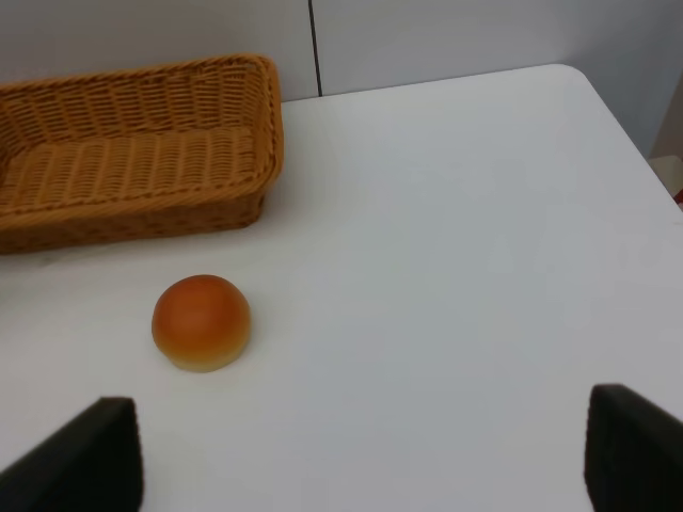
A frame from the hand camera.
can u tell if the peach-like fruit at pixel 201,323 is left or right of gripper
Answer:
My answer: left.
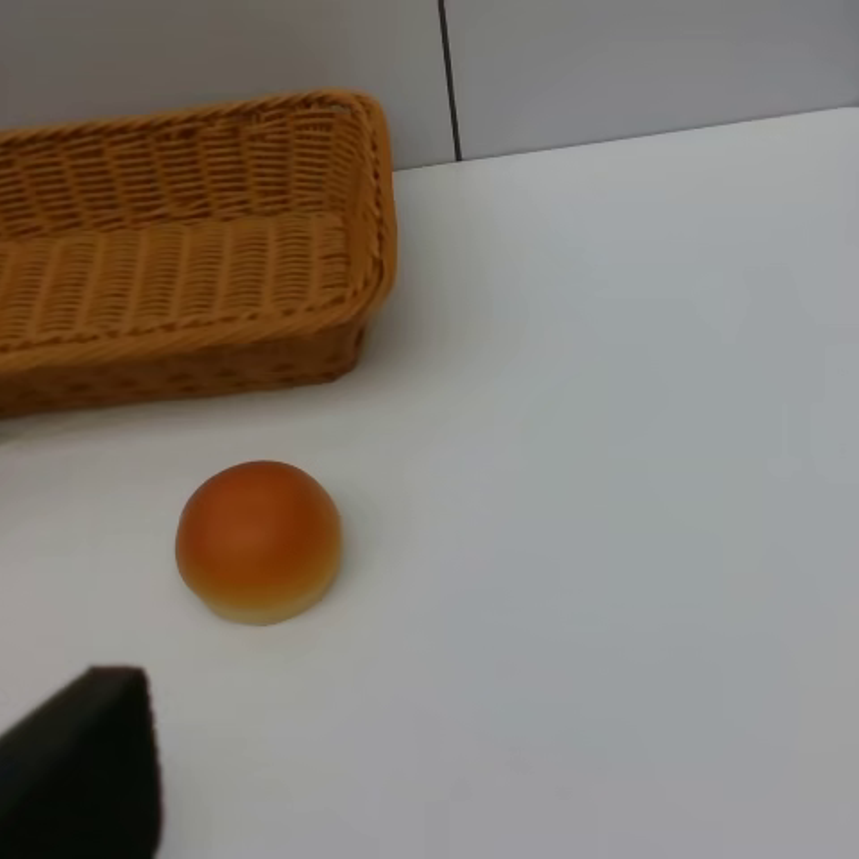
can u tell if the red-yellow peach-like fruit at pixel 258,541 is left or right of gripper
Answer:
My answer: left.
